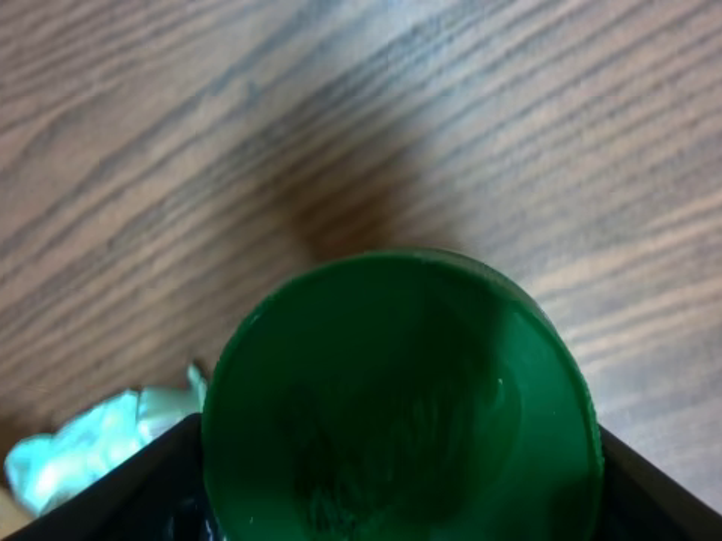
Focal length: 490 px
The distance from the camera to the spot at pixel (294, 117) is 6.6 inches.
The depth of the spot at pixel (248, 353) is 3.2 inches.
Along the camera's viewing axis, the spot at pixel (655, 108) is 6.5 inches out.
